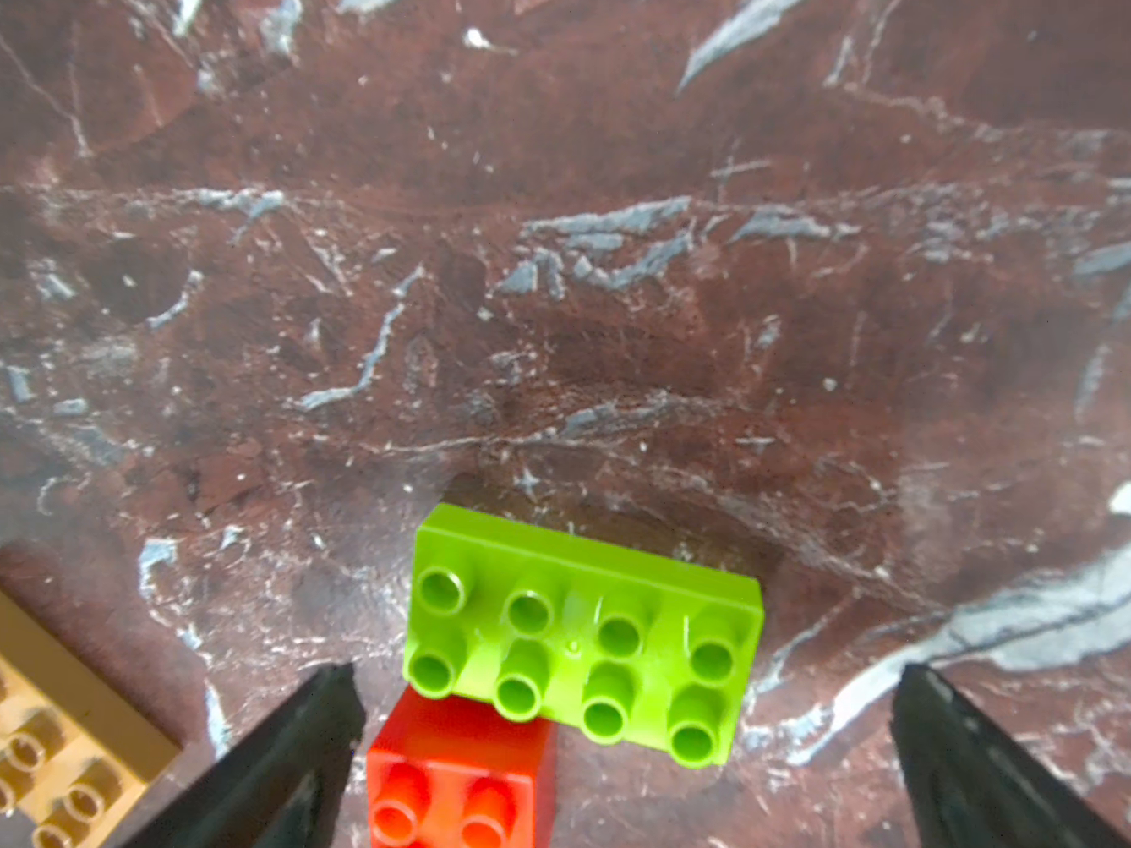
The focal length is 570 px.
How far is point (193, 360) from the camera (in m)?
0.11
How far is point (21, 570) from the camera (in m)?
0.13
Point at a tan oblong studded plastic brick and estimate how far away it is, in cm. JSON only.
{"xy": [6, 703], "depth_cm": 12.7}
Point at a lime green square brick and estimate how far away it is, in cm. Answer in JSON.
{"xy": [598, 637], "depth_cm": 9.7}
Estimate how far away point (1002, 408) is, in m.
0.10
